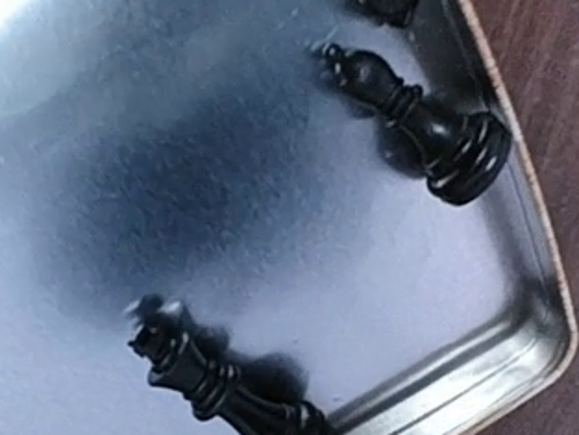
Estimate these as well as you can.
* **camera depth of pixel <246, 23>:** 0.111 m.
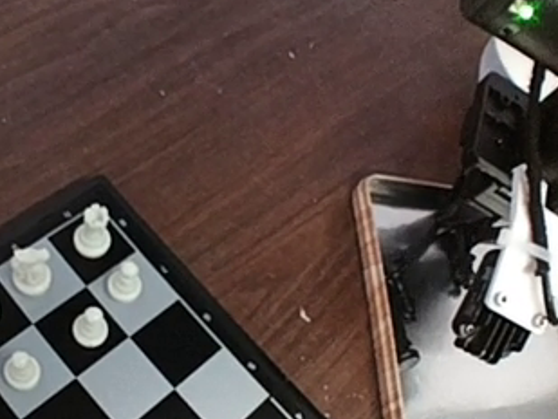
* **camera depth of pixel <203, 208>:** 0.336 m.
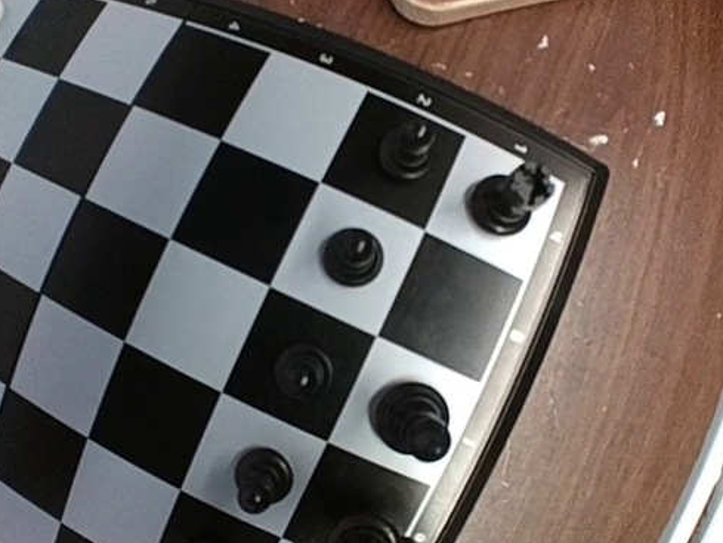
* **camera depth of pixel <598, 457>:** 0.148 m.
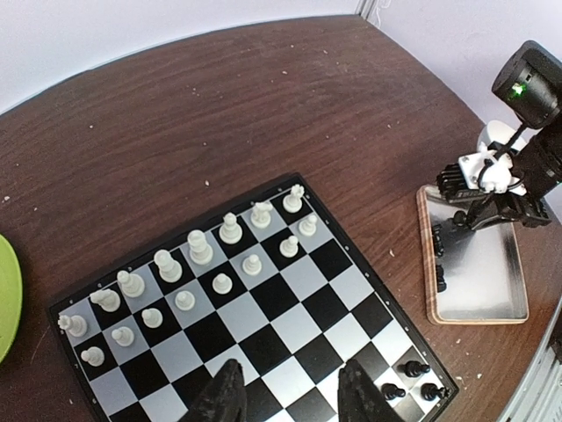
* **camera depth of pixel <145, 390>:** 0.184 m.
